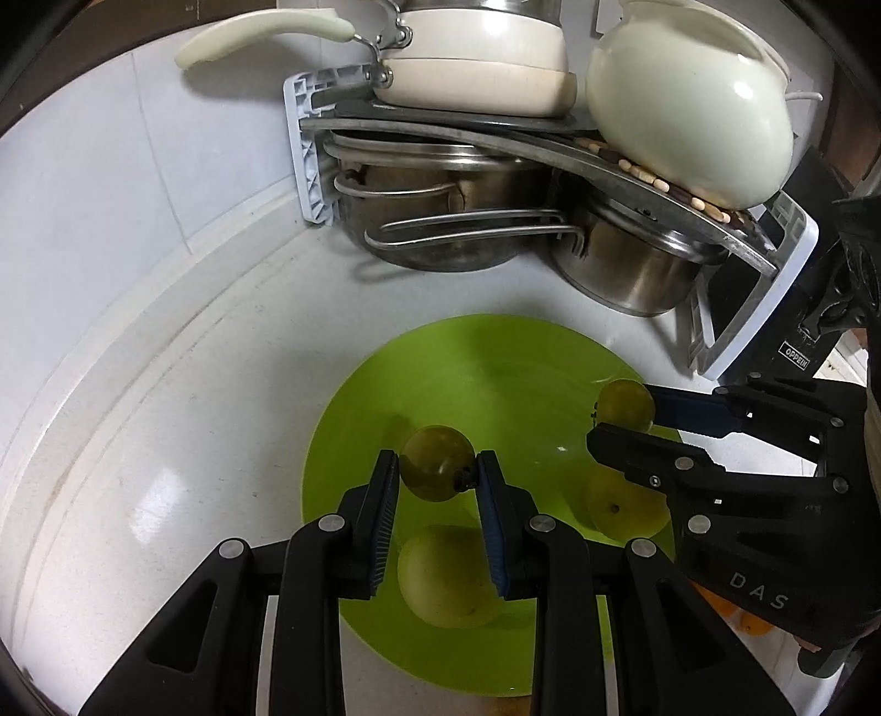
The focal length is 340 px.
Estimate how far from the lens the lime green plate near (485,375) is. Somewhere near 20.9 centimeters.
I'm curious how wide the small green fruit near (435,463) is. 2.6 centimeters
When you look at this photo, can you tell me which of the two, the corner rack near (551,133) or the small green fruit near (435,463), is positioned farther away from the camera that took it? Probably the corner rack.
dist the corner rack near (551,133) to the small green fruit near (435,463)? Around 22.2 centimeters, point to point.
